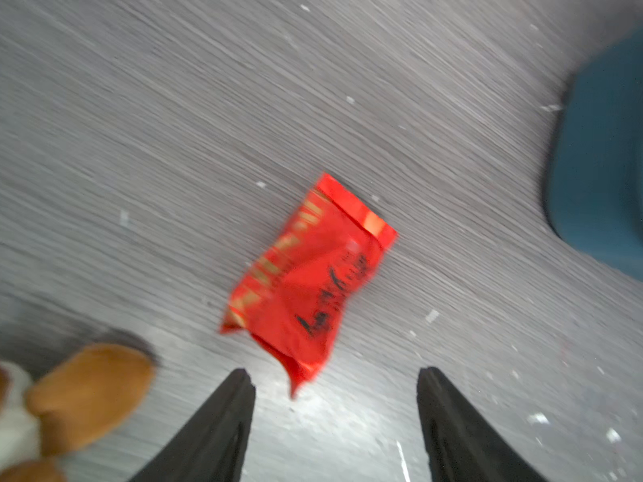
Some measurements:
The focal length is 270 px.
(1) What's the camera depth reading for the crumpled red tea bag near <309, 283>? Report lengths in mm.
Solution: 135 mm
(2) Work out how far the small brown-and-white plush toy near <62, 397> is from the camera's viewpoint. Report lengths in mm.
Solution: 118 mm
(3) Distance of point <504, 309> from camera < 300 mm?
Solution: Yes
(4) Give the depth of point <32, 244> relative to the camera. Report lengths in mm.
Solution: 131 mm
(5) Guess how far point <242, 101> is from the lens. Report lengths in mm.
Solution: 151 mm
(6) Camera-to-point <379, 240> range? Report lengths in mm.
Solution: 155 mm
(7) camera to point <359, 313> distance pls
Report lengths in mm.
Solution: 163 mm
